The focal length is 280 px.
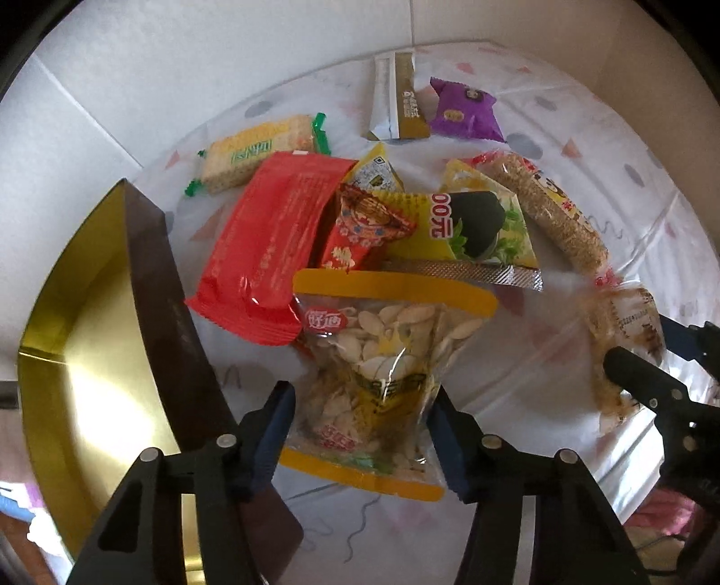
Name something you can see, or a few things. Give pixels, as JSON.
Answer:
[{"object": "clear seed packet", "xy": [383, 360]}]

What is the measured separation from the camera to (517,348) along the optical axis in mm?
122

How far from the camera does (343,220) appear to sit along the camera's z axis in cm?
10.9

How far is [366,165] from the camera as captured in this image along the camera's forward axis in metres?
0.125

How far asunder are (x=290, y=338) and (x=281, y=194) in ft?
0.240

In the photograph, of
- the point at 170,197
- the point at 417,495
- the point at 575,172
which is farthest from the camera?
the point at 170,197

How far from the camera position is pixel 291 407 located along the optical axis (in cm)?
10.4

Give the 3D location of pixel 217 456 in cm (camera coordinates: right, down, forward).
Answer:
(-4.0, 4.1, 6.4)

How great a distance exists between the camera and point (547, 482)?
0.054 m

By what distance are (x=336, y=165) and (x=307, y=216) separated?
3.9 cm

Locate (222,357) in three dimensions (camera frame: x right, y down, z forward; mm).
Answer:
(-75, 24, 139)

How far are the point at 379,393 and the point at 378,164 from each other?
0.107 metres

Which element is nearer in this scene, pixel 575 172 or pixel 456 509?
pixel 456 509

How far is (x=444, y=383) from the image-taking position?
0.123 m

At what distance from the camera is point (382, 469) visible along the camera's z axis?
0.098 metres

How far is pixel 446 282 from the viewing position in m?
0.094

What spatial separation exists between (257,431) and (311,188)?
0.109m

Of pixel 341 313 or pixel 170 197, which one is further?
pixel 170 197
